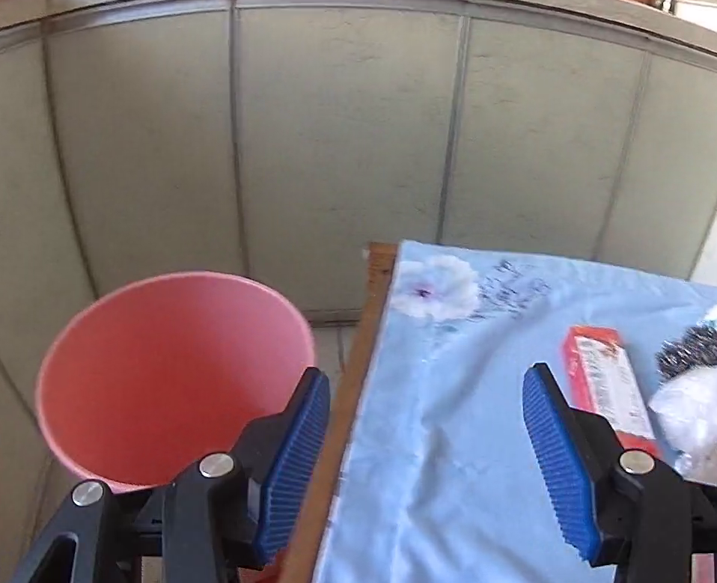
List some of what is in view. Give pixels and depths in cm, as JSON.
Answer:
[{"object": "pink bucket", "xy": [170, 375], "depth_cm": 43.0}]

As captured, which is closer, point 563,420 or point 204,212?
point 563,420

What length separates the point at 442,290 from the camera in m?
0.409

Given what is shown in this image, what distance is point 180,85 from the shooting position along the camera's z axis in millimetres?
708

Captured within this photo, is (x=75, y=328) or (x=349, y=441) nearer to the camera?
(x=349, y=441)

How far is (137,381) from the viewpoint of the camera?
40.0 centimetres

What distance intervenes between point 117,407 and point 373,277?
271mm

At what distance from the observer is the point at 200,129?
76.0 centimetres

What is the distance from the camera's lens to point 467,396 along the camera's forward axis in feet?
1.025

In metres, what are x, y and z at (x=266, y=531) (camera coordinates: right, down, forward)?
(-0.017, 0.042, 0.072)

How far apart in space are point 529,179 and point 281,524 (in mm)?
902

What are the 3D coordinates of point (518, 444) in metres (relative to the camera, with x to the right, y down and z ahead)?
(0.101, 0.102, 0.278)

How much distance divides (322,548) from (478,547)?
8.4 centimetres

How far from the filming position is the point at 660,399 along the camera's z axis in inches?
9.96

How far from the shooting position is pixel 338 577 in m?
0.206

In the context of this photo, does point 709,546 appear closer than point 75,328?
Yes

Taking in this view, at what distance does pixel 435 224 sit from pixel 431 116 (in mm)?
227

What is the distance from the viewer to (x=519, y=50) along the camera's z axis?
2.306 ft
